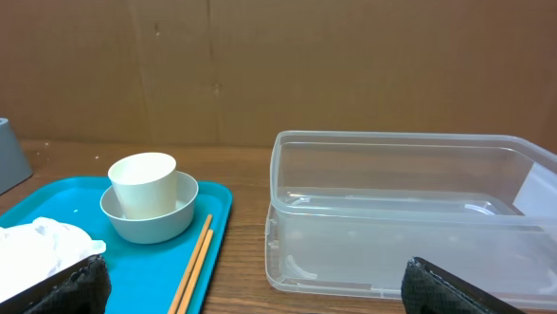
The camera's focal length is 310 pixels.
the napkin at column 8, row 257 horizontal side vs hand:
Left.
the teal tray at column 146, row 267 horizontal side vs hand:
Left.
the bowl at column 156, row 229 horizontal side vs hand:
Left.
the white cup horizontal side vs hand:
Left.
the bowl at column 156, row 229 depth along approach from fingertips:
213mm.
forward distance from the fingertips along the gripper's pointing direction to the napkin:
160mm.
